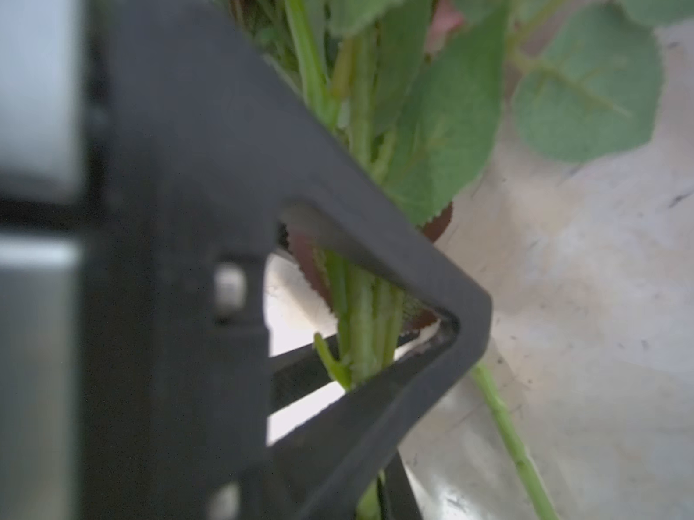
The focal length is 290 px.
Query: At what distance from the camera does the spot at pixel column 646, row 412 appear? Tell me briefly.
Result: 7.0 centimeters from the camera.
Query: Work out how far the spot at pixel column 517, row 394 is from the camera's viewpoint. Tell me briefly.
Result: Somewhere near 8.5 centimeters.
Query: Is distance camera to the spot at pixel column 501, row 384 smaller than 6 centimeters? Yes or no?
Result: no
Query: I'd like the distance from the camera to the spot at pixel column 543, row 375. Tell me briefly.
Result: That's 8.1 centimeters.
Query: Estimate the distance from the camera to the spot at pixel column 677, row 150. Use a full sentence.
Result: The spot at pixel column 677, row 150 sits about 6.6 centimeters away.
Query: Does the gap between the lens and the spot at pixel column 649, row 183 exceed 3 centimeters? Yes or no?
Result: yes
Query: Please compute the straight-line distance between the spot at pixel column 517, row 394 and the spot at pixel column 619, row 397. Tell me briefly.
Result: 2.5 centimeters
